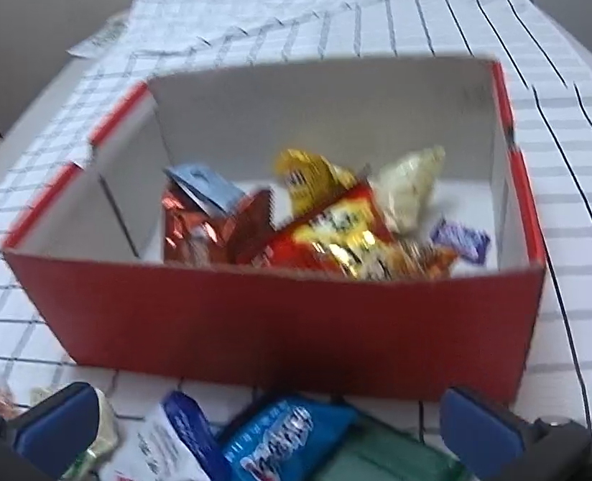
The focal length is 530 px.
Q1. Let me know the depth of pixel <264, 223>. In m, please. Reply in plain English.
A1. 0.331 m from the camera.

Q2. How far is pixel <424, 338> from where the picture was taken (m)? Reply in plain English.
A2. 0.236 m.

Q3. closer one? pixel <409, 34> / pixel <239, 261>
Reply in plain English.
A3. Pretty sure it's pixel <239, 261>.

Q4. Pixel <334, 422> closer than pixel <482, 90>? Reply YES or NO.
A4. YES

